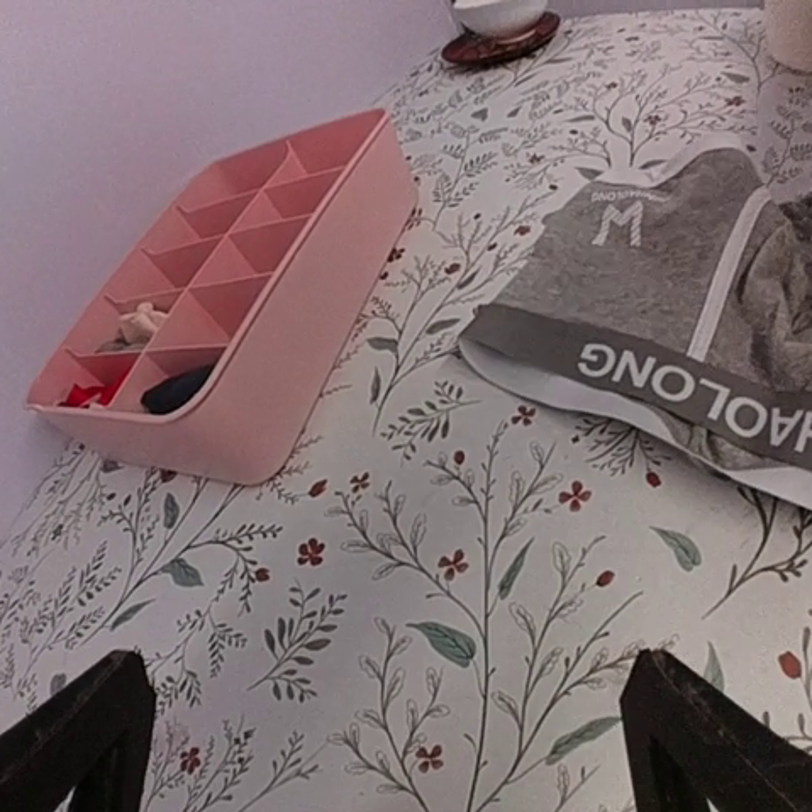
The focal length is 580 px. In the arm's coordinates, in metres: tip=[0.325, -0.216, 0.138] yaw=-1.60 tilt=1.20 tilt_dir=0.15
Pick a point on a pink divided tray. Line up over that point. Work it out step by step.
Pink divided tray: at (219, 258)
Going straight down, the gripper lands at: (534, 751)
Gap right in the image ~ -0.173 m
Gap up in the image ~ 0.330 m
Image right, in the arm's axes = (cos(yaw), sin(yaw)) = (cos(-1.60), sin(-1.60)) = (-0.029, -1.000)
Image up, in the arm's axes = (-sin(yaw), cos(yaw)) = (1.000, -0.029)
Move = gap right * image right + gap up * image up = -0.173 * (-0.029, -1.000) + 0.330 * (1.000, -0.029) = (0.335, 0.163) m
New position = tip + move = (0.325, -0.216) + (0.335, 0.163) = (0.660, -0.053) m
Distance to move = sqrt(0.335**2 + 0.163**2) = 0.373 m
Lined up already (within 0.02 m)? 0.373 >= 0.02, so no
